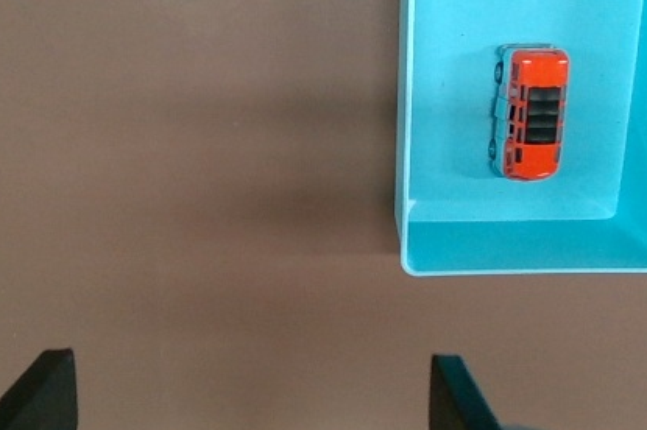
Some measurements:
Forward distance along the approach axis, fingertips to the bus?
~35.7 centimetres

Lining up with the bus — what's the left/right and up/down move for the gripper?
21.4 centimetres to the right, then 5.1 centimetres up

